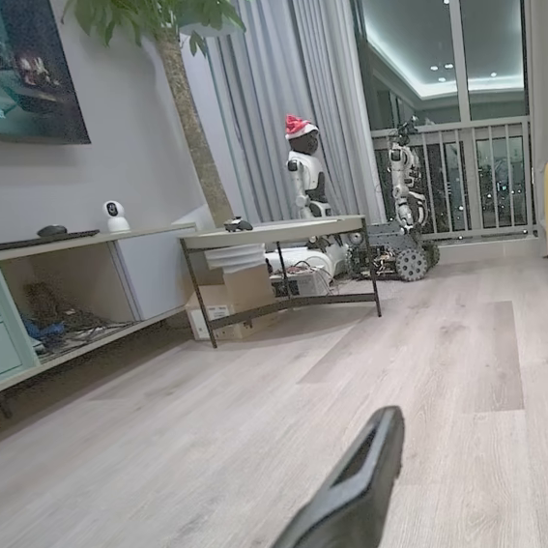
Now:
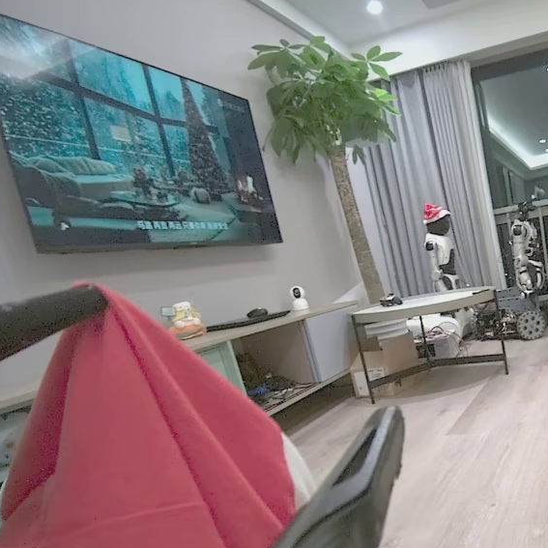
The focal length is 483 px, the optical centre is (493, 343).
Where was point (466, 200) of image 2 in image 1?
[337, 116]
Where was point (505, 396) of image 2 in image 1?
[374, 341]
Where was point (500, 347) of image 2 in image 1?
[371, 286]
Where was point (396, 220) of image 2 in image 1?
[254, 134]
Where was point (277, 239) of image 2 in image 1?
[83, 139]
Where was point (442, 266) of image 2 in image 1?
[308, 191]
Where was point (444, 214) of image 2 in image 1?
[310, 129]
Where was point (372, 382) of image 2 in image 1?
[212, 322]
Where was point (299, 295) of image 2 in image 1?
[115, 212]
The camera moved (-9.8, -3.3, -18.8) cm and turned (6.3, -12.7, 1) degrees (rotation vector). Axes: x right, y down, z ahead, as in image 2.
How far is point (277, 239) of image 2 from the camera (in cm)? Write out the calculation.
Match in image 1: (83, 139)
Lens distortion: too large to triangulate
Depth by eye ~ 256.8 cm
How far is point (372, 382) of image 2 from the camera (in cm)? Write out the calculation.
Match in image 1: (212, 322)
Lens distortion: small
Without the rotation = (212, 322) rotated by (-6.3, 12.7, -1) degrees = (341, 378)
Parallax in x = 341 - 372 = -31 px
Pixels from centre = 341 - 493 = -152 px
Depth = (focal length * move right - pixels from centre * move ahead) / parallax = (483 * (-9.8) - (-152) * (-18.8)) / (-31) = (-4733.4 - 2857.6) / (-31) = -7591 / (-31) = 244.9 cm
